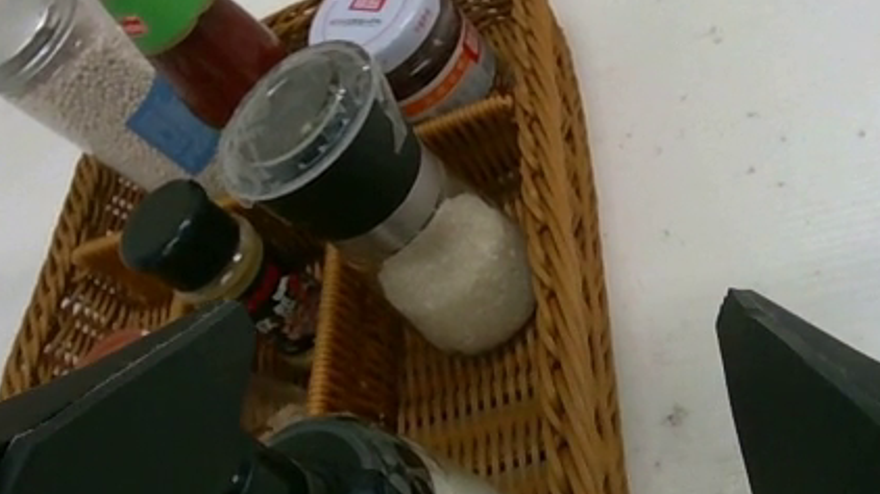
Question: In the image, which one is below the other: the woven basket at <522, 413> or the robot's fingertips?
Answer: The woven basket at <522, 413>

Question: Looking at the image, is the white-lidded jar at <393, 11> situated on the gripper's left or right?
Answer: Left

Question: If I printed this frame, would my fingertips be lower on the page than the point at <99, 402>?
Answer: No

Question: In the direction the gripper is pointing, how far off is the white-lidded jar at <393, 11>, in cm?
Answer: ~19.6 cm

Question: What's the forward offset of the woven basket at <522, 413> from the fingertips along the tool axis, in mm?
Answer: ~63 mm

